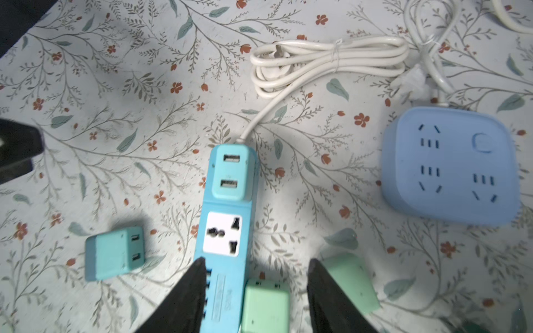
The blue socket cube at (450, 167): still ahead of the fingertips after they advance 10 cm in the direction they face? True or false?
=> False
Please identify which of the loose green plug at (265, 305) and the teal plug at (229, 173) is closest to the gripper fingertips. Tell me briefly.
=> Looks like the teal plug.
Vertically, in the gripper's view, how far is the blue socket cube at (450, 167) from the jaws' center line in cm? Answer in a sentence.
=> Go 0.8 cm up.
